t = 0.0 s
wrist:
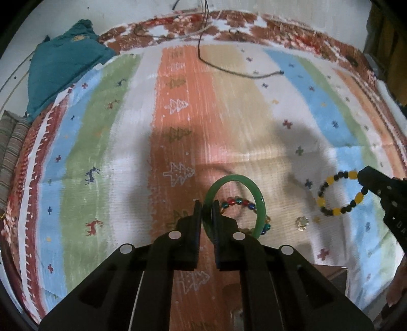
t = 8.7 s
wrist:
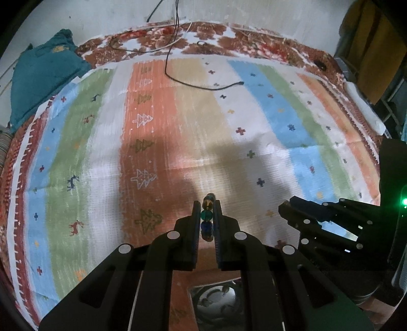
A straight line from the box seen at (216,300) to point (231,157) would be 239 millimetres long.
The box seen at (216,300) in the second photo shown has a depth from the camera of 163 millimetres.
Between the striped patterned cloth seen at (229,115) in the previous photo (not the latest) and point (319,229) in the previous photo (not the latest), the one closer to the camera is point (319,229) in the previous photo (not the latest).
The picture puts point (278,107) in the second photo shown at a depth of 367 millimetres.
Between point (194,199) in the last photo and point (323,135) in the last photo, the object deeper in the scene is point (323,135) in the last photo.
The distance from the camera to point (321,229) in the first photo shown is 174 millimetres.
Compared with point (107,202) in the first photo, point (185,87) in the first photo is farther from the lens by 92 millimetres.
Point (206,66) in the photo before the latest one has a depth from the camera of 314 millimetres.
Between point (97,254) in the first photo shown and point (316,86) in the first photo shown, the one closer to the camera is point (97,254) in the first photo shown.
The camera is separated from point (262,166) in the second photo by 275 millimetres.
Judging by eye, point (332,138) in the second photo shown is 358 millimetres from the camera.
